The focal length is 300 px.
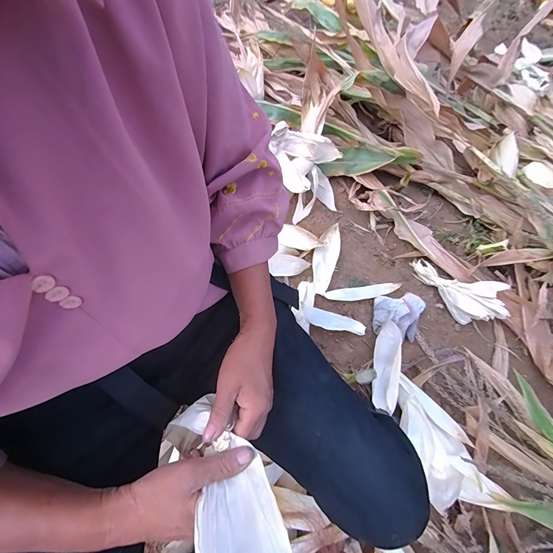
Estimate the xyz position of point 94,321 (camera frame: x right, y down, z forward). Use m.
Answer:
(-0.134, 0.033, 0.218)

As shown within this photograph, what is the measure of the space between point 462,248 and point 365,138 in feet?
1.589

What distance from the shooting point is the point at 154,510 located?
23.8 cm

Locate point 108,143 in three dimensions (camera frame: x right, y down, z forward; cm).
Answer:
(-9.3, -7.4, 16.4)

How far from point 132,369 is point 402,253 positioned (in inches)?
34.64

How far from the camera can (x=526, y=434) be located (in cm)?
59.4

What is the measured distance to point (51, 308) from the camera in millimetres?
189

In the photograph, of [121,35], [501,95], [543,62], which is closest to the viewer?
[121,35]

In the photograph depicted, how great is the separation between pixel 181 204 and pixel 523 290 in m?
1.077

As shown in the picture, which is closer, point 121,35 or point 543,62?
point 121,35

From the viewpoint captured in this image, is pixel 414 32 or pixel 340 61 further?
pixel 340 61

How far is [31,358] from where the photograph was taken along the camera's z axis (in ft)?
0.664

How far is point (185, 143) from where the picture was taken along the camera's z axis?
207 millimetres

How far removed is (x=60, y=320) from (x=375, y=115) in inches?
55.74

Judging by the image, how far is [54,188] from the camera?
0.505ft

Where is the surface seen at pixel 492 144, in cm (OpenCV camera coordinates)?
(69.7, -42.4, 95.2)

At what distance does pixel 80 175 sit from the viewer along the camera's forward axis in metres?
0.161

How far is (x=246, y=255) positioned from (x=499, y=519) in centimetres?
82.8

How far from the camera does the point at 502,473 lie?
1.787 feet

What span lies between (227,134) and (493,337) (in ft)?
3.018

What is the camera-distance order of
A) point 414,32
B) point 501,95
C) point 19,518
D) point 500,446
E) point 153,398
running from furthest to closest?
point 501,95 > point 414,32 > point 500,446 > point 153,398 > point 19,518

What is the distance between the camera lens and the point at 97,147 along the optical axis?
16.1 cm

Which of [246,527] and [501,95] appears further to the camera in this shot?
[501,95]
